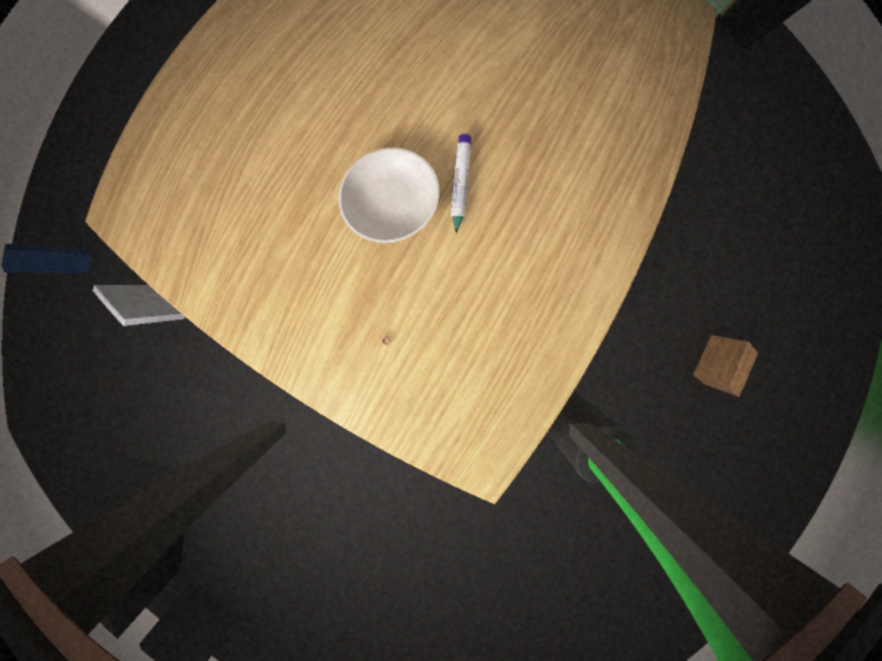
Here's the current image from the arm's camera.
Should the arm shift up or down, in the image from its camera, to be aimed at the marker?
Up.
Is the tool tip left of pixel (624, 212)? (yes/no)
Yes
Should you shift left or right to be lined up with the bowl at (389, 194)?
For the bowl, it's left.
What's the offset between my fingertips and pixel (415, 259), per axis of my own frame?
Travel 2.5 cm left, 9.3 cm up and 29.3 cm forward.
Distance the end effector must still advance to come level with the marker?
Looks like 27.6 cm.
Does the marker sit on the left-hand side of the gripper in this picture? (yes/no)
No
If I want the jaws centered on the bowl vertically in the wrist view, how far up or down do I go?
Offset is 17.5 cm up.
